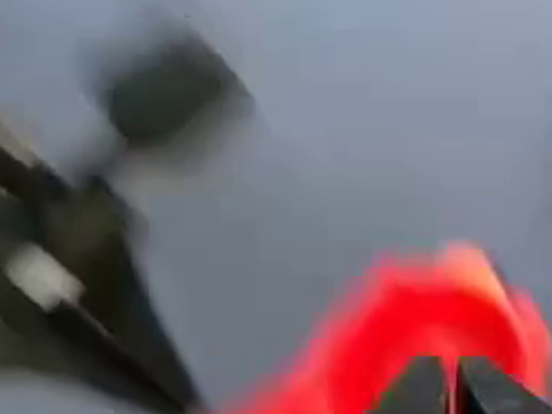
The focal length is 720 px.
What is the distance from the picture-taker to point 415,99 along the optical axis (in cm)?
35.5

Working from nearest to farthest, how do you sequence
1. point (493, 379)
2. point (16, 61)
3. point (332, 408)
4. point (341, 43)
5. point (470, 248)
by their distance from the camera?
1. point (493, 379)
2. point (332, 408)
3. point (470, 248)
4. point (341, 43)
5. point (16, 61)

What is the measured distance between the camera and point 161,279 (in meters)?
0.371

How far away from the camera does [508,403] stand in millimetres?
81

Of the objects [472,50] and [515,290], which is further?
[472,50]

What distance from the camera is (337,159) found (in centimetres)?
35.8

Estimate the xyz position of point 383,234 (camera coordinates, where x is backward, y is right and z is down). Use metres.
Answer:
(-0.328, 0.049, 0.013)

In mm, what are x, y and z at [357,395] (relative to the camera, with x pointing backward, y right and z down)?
(-250, 29, 66)

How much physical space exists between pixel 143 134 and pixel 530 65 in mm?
198

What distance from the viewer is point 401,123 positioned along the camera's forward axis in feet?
1.154

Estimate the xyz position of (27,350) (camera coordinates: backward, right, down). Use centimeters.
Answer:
(-23.7, -7.6, 4.5)

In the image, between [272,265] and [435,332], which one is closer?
[435,332]

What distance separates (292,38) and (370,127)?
81 mm

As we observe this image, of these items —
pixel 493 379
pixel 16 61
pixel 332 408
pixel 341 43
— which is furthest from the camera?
pixel 16 61

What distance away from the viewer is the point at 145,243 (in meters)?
0.386

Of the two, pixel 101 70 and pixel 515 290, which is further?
pixel 101 70

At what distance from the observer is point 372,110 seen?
1.191 ft

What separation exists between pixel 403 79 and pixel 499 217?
94mm

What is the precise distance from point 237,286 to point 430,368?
0.843 ft

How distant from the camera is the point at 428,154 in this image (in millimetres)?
337

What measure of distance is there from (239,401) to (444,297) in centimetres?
11.9

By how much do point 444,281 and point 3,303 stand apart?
0.139 meters

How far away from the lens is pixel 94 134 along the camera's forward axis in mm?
441
